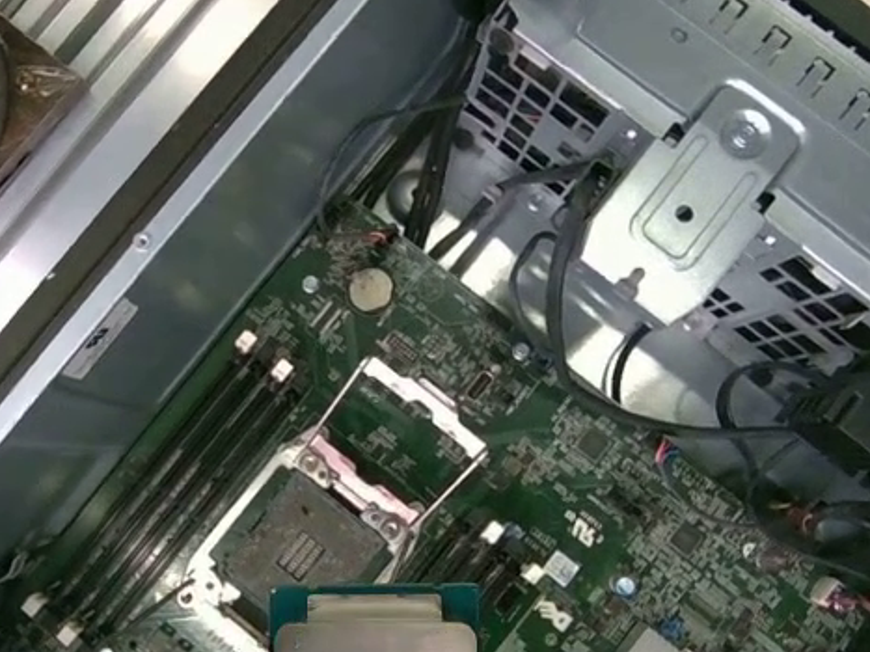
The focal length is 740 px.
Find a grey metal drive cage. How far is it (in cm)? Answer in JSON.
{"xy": [747, 155], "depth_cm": 25.9}
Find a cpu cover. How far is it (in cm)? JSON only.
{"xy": [397, 436], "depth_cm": 33.6}
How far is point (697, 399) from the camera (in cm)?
34.8
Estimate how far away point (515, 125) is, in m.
0.323
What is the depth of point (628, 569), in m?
0.330
